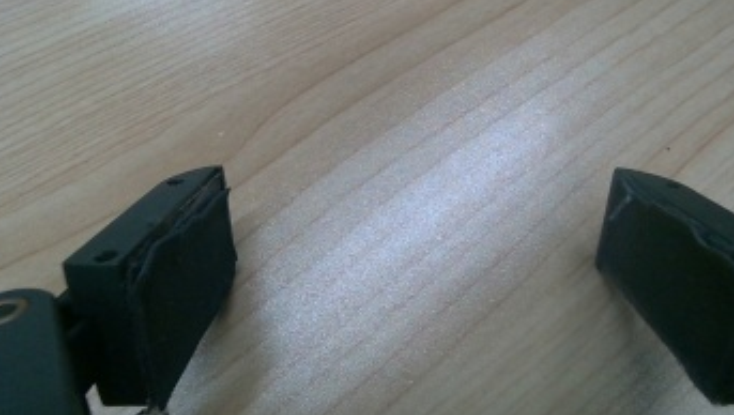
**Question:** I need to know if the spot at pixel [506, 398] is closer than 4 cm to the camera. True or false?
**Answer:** false

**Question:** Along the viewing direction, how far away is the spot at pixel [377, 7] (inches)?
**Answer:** about 5.3 in

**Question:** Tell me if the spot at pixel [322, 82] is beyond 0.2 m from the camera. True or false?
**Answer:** false

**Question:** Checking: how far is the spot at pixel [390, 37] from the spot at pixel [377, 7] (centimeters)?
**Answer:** about 1.2 cm

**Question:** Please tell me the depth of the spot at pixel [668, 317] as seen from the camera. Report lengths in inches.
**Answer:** about 2.7 in

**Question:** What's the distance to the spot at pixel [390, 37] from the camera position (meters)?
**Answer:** about 0.131 m

